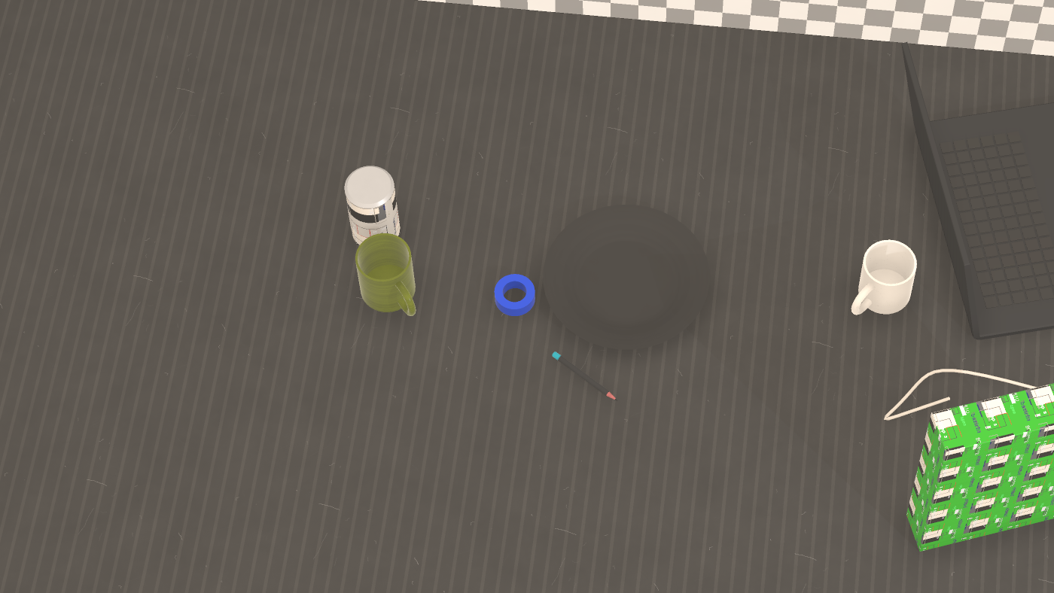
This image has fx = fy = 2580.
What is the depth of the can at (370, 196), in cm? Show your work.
Real size ≈ 9.3 cm
Endpoints: (365, 166), (377, 233)
Apparent size = √((377 − 365)² + (233 − 166)²) = 68 px
Depth = focal length × real size ÷ apparent size = 2580 × 9.3 ÷ 68 = 352.9 cm
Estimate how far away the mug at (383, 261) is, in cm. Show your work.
Real size ≈ 10.6 cm
Endpoints: (380, 233), (390, 311)
Apparent size = √((390 − 380)² + (311 − 233)²) = 79 px
Depth = focal length × real size ÷ apparent size = 2580 × 10.6 ÷ 79 = 346.2 cm
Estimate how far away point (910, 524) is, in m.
3.287
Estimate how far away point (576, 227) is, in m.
3.498
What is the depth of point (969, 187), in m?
3.518
